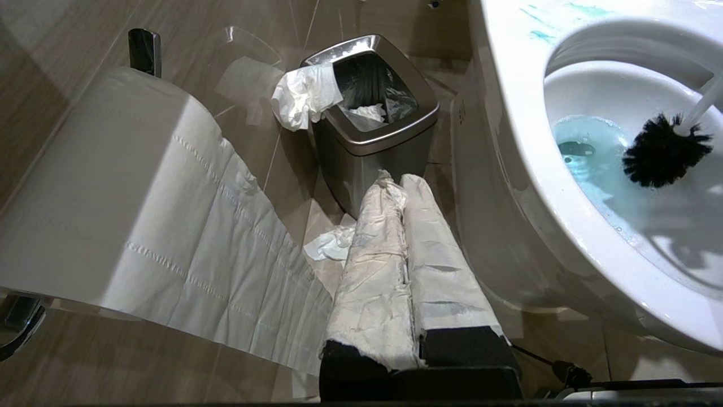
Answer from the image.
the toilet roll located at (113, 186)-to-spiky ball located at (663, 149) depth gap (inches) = 14
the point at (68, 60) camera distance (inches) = 8
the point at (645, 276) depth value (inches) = 13
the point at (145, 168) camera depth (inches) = 6
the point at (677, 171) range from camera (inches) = 20
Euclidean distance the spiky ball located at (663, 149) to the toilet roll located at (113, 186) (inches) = 25
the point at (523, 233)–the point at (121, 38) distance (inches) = 17
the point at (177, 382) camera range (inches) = 14
